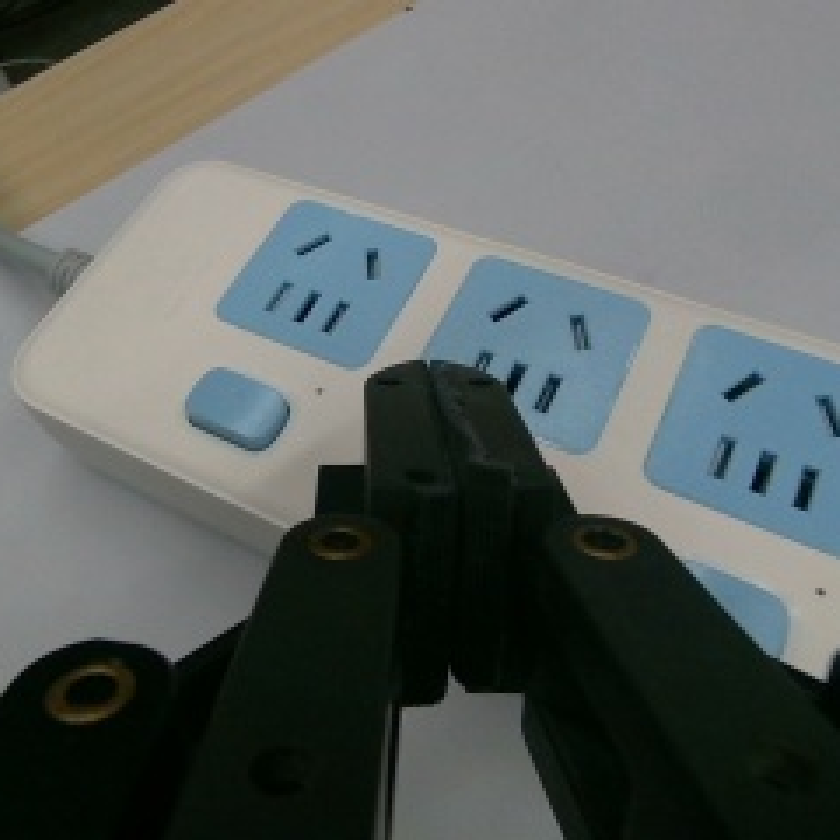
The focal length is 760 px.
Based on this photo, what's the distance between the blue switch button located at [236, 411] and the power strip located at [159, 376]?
2.0 centimeters
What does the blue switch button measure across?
1.2 centimeters
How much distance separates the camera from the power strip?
14.2 centimeters
